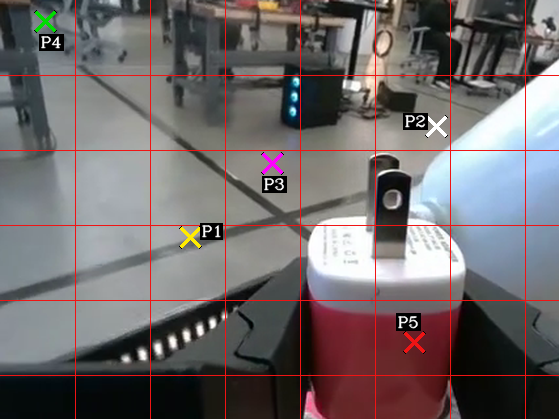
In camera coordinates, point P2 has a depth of 4.0 meters.
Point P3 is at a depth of 2.9 meters.
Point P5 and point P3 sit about 2.8 meters from each other.
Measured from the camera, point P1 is 2.0 meters away.
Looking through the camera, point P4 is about 4.8 meters away.
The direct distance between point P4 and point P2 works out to 4.2 meters.
